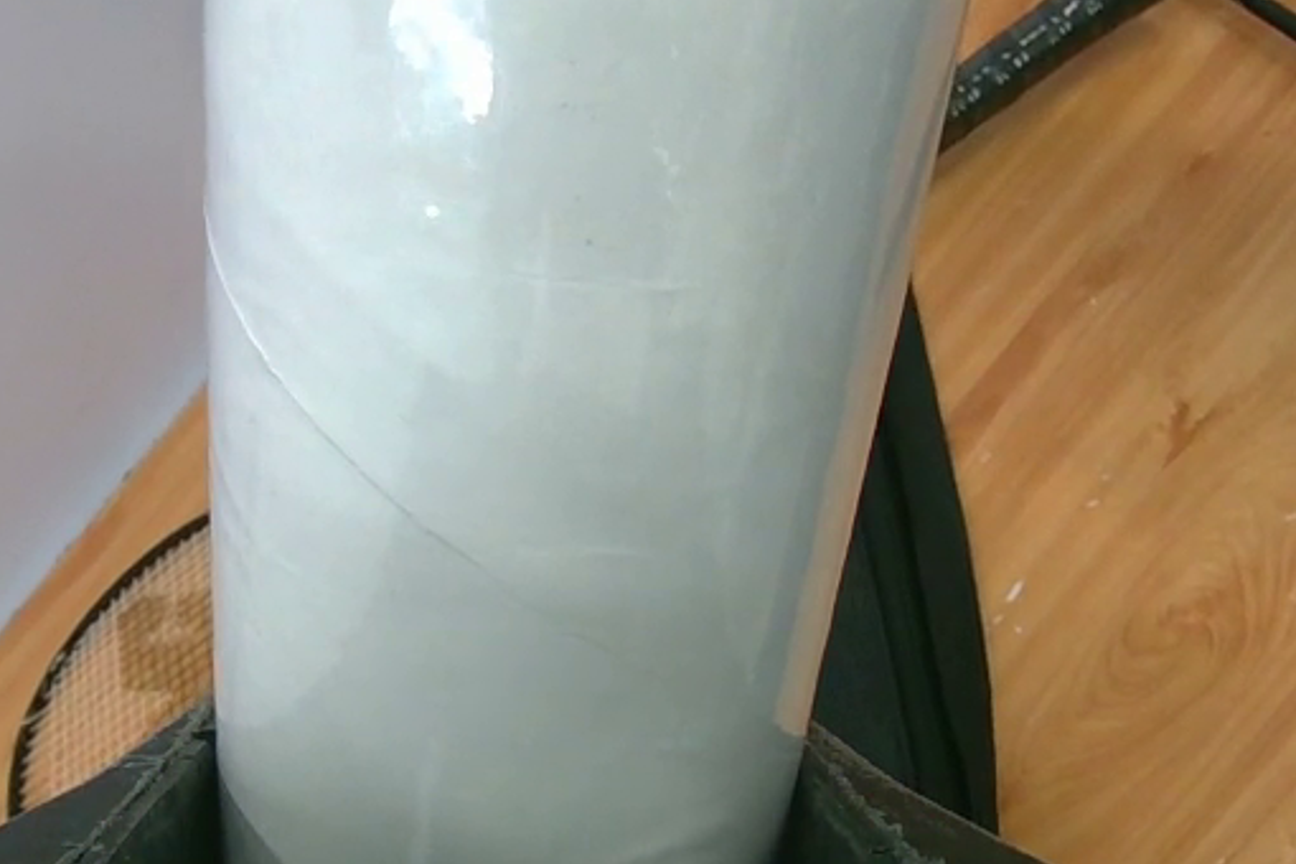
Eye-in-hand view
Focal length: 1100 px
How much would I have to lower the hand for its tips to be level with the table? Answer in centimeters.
23.3 centimetres
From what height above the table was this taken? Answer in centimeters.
34.9 centimetres
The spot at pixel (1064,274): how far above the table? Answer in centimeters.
0.0 centimetres
